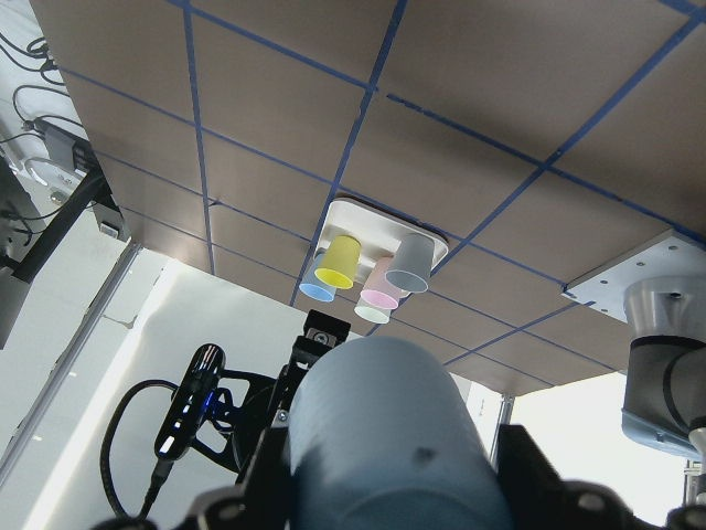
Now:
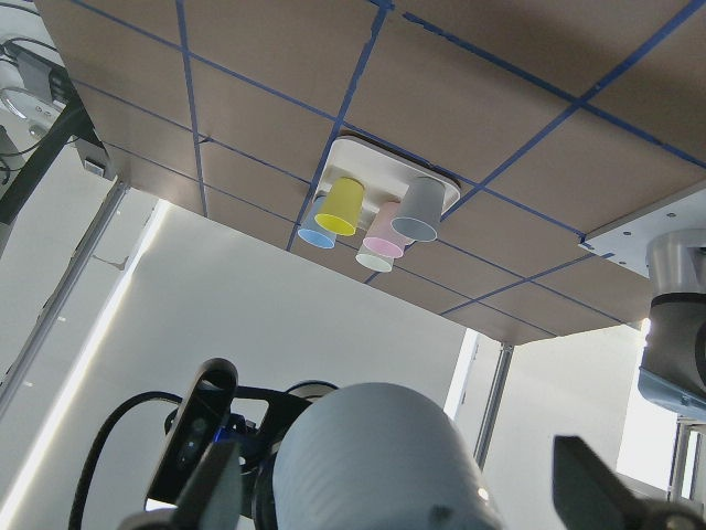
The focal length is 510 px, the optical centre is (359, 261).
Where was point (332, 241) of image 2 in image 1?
[332, 294]
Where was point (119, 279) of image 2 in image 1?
[128, 338]
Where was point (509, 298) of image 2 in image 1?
[504, 348]
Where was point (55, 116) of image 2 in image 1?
[76, 183]
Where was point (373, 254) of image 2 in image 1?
[370, 306]
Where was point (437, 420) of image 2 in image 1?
moved
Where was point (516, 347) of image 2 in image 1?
[517, 398]
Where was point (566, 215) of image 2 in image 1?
[547, 267]
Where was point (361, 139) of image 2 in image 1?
[355, 200]
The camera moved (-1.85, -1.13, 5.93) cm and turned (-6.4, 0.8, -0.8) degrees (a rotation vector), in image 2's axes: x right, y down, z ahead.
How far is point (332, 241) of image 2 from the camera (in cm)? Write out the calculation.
Match in image 1: (332, 294)
Lens distortion: small
Without the rotation = (332, 294) rotated by (6.4, -0.8, 0.8) degrees = (325, 237)
Disparity in x = 325 - 332 = -7 px, too small to triangulate
Estimated depth ≈ 100.7 cm
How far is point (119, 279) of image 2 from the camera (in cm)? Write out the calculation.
Match in image 1: (128, 338)
Lens distortion: small
Without the rotation = (128, 338) rotated by (6.4, -0.8, 0.8) degrees = (121, 278)
Disparity in x = 121 - 119 = 2 px, too small to triangulate
Estimated depth ≈ 206.7 cm
